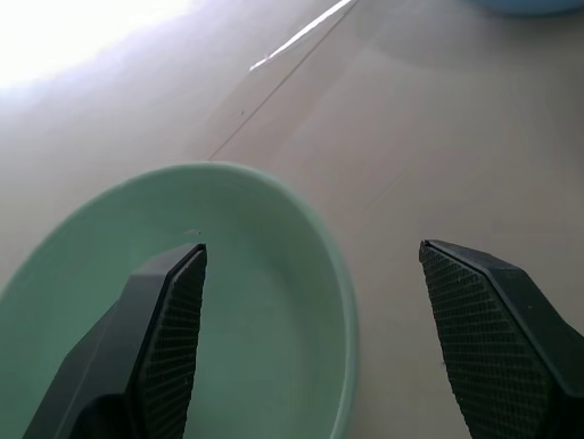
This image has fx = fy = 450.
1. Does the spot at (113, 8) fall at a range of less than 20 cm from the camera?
No.
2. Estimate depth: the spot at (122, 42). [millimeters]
345
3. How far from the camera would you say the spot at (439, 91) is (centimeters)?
21.3
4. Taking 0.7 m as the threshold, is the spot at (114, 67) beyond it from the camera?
No.
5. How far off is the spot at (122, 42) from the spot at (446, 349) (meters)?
0.345
